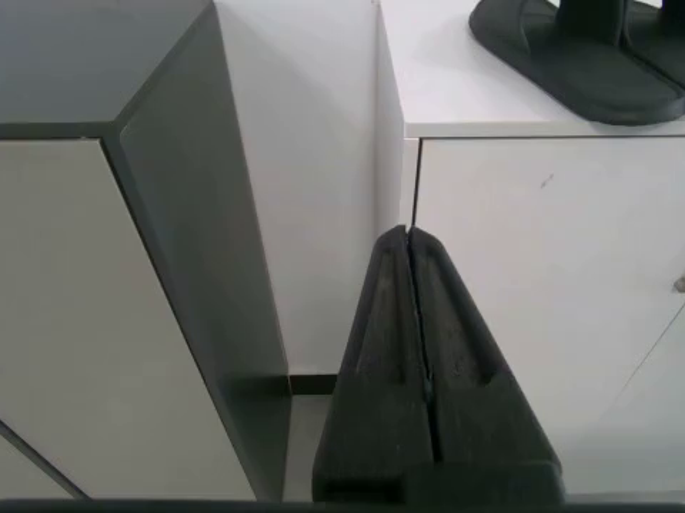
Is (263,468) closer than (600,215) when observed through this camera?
No

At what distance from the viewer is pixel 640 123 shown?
0.246 metres

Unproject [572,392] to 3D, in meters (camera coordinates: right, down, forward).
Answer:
(0.241, 0.143, 0.473)

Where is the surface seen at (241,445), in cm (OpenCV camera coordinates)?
(-11.9, 22.5, 55.6)

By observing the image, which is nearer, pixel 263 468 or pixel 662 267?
pixel 662 267

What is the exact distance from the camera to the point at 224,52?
0.491m

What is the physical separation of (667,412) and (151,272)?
0.566 m

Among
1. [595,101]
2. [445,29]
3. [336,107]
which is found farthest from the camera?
[336,107]

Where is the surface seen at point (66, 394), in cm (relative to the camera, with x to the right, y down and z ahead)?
(-26.5, 13.3, 45.9)

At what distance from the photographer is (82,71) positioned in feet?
0.987

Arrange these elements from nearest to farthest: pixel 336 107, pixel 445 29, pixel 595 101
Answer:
pixel 595 101, pixel 445 29, pixel 336 107

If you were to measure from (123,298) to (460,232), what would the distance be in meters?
0.248

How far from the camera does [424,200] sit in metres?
0.288

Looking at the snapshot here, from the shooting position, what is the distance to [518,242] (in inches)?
12.49

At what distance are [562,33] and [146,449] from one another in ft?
1.940

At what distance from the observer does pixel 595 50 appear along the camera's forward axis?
0.293m

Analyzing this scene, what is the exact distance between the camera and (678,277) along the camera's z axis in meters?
0.347

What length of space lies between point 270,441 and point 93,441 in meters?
0.268

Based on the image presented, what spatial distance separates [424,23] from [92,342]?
0.374m

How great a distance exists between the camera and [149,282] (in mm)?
341

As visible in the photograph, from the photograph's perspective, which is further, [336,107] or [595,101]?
[336,107]

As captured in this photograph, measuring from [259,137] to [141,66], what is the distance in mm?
251

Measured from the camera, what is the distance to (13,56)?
1.051ft
